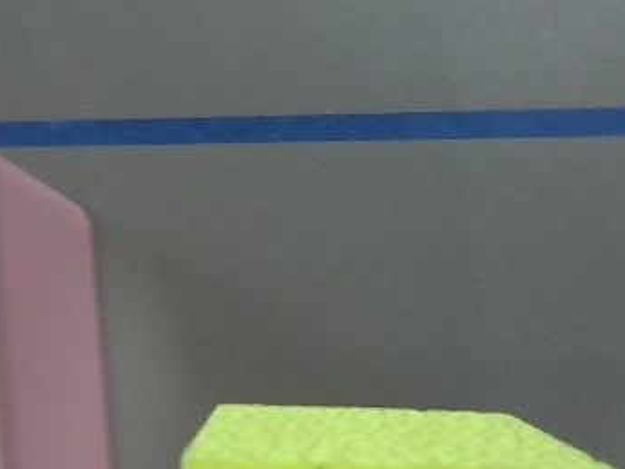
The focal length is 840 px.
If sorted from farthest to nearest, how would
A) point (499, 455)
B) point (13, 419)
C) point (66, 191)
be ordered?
1. point (66, 191)
2. point (13, 419)
3. point (499, 455)

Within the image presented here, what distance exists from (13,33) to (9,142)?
4.3 cm

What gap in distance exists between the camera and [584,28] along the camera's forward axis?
298mm

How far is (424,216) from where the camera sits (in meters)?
0.299

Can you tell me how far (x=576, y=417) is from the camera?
28.7 centimetres

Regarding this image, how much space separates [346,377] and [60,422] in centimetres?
9.9

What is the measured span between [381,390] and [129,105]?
0.141 m

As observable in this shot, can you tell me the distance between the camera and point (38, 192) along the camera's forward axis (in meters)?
0.257

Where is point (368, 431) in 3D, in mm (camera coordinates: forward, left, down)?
(120, -8, 28)

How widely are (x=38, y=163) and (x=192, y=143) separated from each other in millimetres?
60

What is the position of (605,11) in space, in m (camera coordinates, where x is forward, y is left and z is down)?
(0.298, -0.104, -0.079)

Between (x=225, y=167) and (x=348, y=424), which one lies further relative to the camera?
(x=225, y=167)

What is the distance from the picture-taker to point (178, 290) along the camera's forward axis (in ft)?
1.006

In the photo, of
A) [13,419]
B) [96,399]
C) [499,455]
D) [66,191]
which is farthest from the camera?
[66,191]

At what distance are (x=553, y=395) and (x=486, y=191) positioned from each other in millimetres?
74

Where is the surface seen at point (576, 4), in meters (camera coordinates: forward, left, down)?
(0.299, -0.094, -0.082)

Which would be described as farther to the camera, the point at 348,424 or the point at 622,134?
the point at 622,134

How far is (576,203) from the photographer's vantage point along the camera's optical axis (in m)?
0.293

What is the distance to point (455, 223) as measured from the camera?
29.7 centimetres

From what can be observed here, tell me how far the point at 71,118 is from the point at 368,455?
0.243 m

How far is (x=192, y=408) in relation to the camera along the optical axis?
302 millimetres

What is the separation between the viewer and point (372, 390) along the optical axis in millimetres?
296

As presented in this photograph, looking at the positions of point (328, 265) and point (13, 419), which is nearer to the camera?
point (13, 419)
